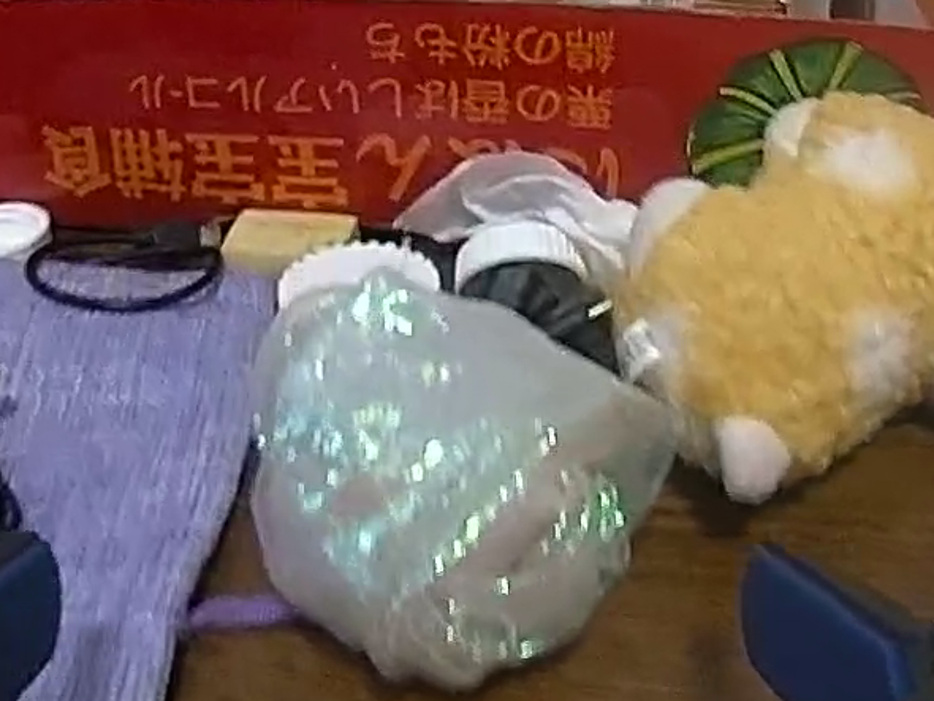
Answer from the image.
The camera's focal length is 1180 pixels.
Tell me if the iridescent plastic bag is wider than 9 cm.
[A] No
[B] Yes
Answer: [A]
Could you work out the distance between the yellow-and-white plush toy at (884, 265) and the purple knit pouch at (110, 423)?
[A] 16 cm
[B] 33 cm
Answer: [A]
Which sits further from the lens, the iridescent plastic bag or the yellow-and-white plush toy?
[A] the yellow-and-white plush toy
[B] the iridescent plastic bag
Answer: [A]
